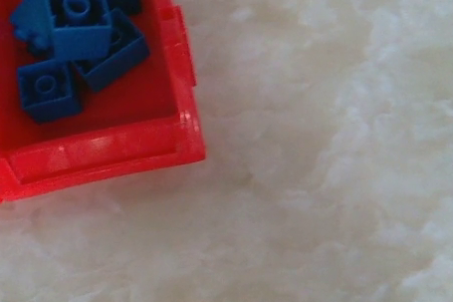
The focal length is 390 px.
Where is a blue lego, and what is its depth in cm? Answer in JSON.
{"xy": [50, 99], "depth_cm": 24.9}
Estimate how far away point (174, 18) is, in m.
0.193
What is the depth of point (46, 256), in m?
0.241
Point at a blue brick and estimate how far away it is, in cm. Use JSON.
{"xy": [129, 49], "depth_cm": 25.4}
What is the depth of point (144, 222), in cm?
24.5
